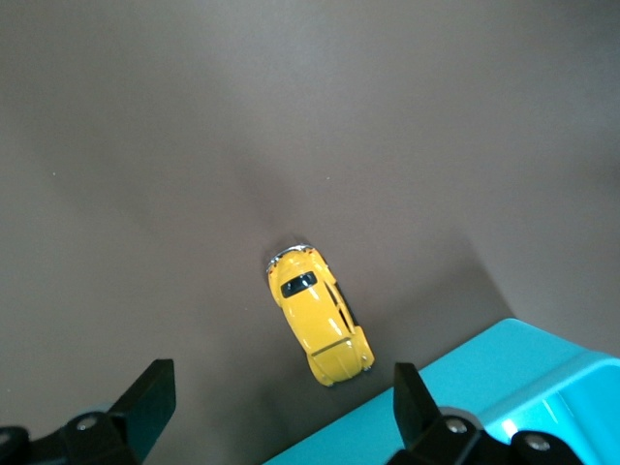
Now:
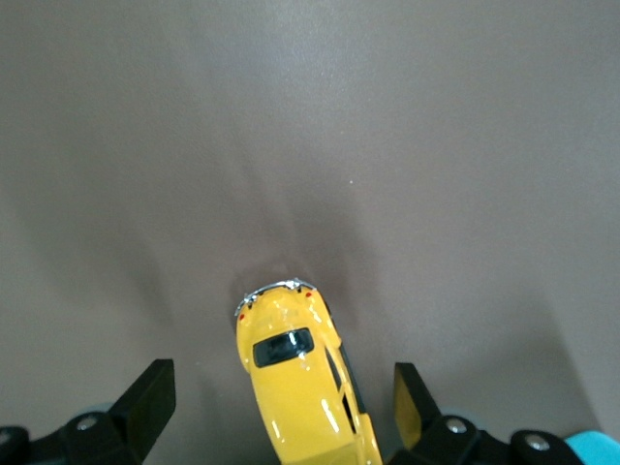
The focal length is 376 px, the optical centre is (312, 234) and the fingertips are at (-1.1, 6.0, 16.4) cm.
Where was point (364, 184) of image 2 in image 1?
[337, 178]
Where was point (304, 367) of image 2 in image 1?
[313, 294]
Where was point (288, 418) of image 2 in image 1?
[307, 325]
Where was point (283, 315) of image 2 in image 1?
[296, 266]
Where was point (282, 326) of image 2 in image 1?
[296, 273]
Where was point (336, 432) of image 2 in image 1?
[339, 332]
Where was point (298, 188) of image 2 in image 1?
[295, 187]
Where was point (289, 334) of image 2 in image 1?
[301, 276]
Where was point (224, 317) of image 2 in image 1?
[259, 276]
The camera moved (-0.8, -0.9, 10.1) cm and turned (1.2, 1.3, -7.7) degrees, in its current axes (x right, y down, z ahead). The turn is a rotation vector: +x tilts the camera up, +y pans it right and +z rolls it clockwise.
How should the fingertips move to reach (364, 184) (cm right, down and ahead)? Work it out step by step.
In image 1: (337, 178)
Lens distortion: small
With the camera's turn undone = (337, 178) rotated by (-1.2, -1.3, 7.7) degrees = (335, 189)
Shift in x = 335 − 364 = -29 px
Pixels from centre = 335 − 312 = 23 px
Depth = (focal length × move right − pixels from centre × move ahead) ÷ shift = (376 × (-0.8) − 23 × 10.1) ÷ (-29) = (-300.8 − 232.3) ÷ (-29) = -533.1 ÷ (-29) = 18.4 cm
Right of the camera = (x − centre x) × depth ÷ focal length = (364 − 312) × 18.4 ÷ 376 = 2.5 cm
Down from the camera = (y − centre y) × depth ÷ focal length = (184 − 234) × 18.4 ÷ 376 = -2.4 cm
From the fingertips = (right, down, depth) − fingertips = (2.5, -2.4, 18.4) − (-1.1, 6.0, 16.4) = (3.6, -8.4, 2.0) cm
Between the fingers? no
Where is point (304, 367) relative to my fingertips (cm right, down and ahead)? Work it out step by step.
In image 1: (313, 294)
Lens distortion: small
With the camera's turn undone = (313, 294) rotated by (-1.2, -1.3, 7.7) degrees = (296, 301)
Shift in y = 301 − 367 = -66 px
Pixels from centre = 301 − 234 = 67 px
Depth = (focal length × move down − pixels from centre × move ahead) ÷ shift = (376 × (-0.9) − 67 × 10.1) ÷ (-66) = (-338.4 − 676.7) ÷ (-66) = -1015.1 ÷ (-66) = 15.4 cm
Right of the camera = (x − centre x) × depth ÷ focal length = (304 − 312) × 15.4 ÷ 376 = -0.3 cm
Down from the camera = (y − centre y) × depth ÷ focal length = (367 − 234) × 15.4 ÷ 376 = 5.4 cm
From the fingertips = (right, down, depth) − fingertips = (-0.3, 5.4, 15.4) − (-1.1, 6.0, 16.4) = (0.8, -0.6, -1.0) cm
Between the fingers? yes
